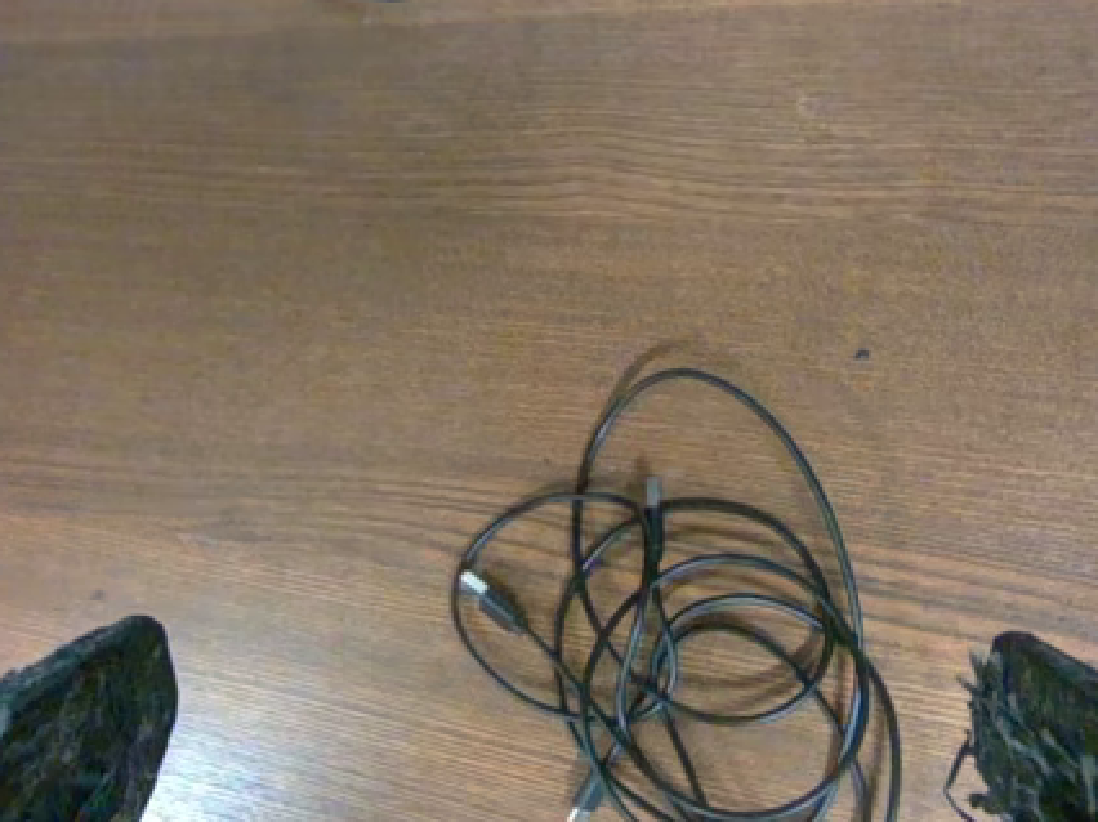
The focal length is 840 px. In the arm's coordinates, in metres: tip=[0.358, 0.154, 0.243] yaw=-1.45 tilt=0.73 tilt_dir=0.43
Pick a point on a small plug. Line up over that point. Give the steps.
Small plug: at (496, 604)
Spot straight below the gripper: (747, 608)
Gap right in the image ≈ -0.104 m
Gap up in the image ≈ 0.000 m
Image right, in the arm's axes = (cos(yaw), sin(yaw)) = (cos(-1.45), sin(-1.45)) = (0.121, -0.993)
Image up, in the arm's axes = (-sin(yaw), cos(yaw)) = (0.993, 0.121)
Move = gap right * image right + gap up * image up = -0.104 * (0.121, -0.993) + 0.000 * (0.993, 0.121) = (-0.013, 0.103) m
Goal = tip + move = (0.358, 0.154) + (-0.013, 0.103) = (0.345, 0.257) m
Length of the move = sqrt((-0.013)^2 + 0.103^2) = 0.104 m
Lined up to begin with (within 0.02 m)? 0.104 >= 0.02, so no
